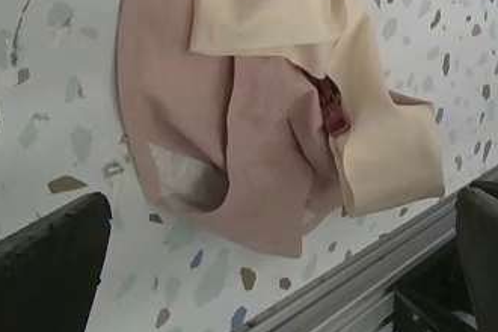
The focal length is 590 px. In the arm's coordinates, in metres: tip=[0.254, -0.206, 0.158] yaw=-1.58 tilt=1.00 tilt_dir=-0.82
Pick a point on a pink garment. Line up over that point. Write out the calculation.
Pink garment: pixel (243, 115)
Where the gripper would land: (24, 106)
Error right in the picture ≈ 0.113 m
Error up in the picture ≈ -0.023 m
Picture right, in the arm's axes = (cos(yaw), sin(yaw)) = (cos(-1.58), sin(-1.58)) = (-0.009, -1.000)
Picture up, in the arm's axes = (-sin(yaw), cos(yaw)) = (1.000, -0.009)
Move = error right · picture right + error up · picture up = 0.113 · (-0.009, -1.000) + (-0.023) · (1.000, -0.009) = (-0.024, -0.113) m
Target = tip + move = (0.254, -0.206) + (-0.024, -0.113) = (0.230, -0.319) m
Distance to move = √((-0.024)² + (-0.113)²) = 0.116 m
Lined up before moving (within 0.02 m)? 0.116 ≥ 0.02, so no
